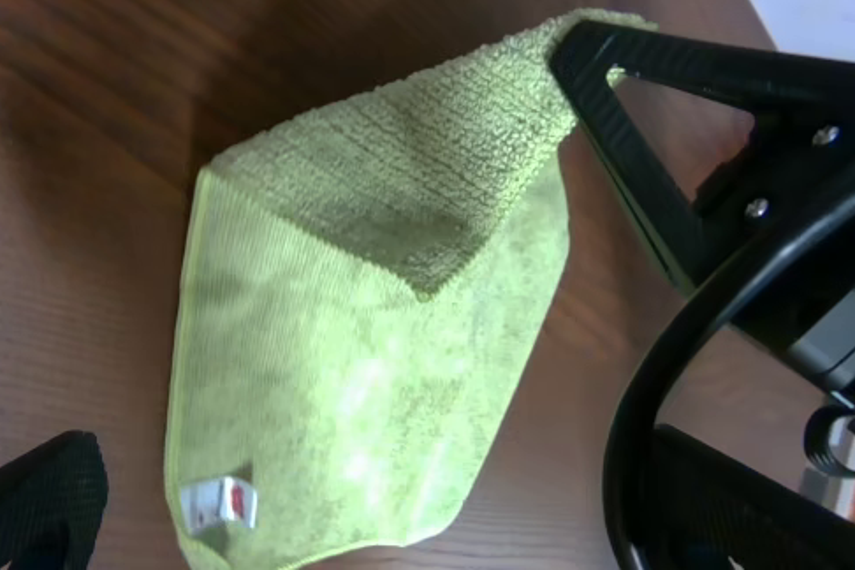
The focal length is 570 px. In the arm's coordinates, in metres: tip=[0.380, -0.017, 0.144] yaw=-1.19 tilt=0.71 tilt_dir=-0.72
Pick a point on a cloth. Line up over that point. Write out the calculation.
Cloth: at (387, 403)
Spot straight below the gripper: (104, 288)
Error right in the image ≈ 0.134 m
Error up in the image ≈ -0.076 m
Image right, in the arm's axes = (cos(yaw), sin(yaw)) = (cos(-1.19), sin(-1.19)) = (0.372, -0.928)
Image up, in the arm's axes = (-sin(yaw), cos(yaw)) = (0.928, 0.372)
Move = error right * image right + error up * image up = 0.134 * (0.372, -0.928) + (-0.076) * (0.928, 0.372) = (-0.021, -0.153) m
Goal = tip + move = (0.380, -0.017) + (-0.021, -0.153) = (0.359, -0.170) m
Distance to move = sqrt((-0.021)^2 + (-0.153)^2) = 0.154 m
Lined up to begin with (within 0.02 m)? 0.154 >= 0.02, so no
